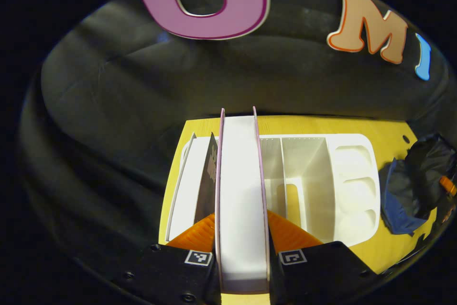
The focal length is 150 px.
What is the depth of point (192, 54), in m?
0.259
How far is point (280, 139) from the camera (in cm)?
26.8
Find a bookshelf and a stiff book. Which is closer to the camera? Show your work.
Bookshelf: at (349, 184), depth ≈ 22.3 cm
Stiff book: at (242, 188), depth ≈ 12.4 cm
Comparison: 12.4 < 22.3
Closer to the camera: stiff book
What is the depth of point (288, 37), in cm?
21.7
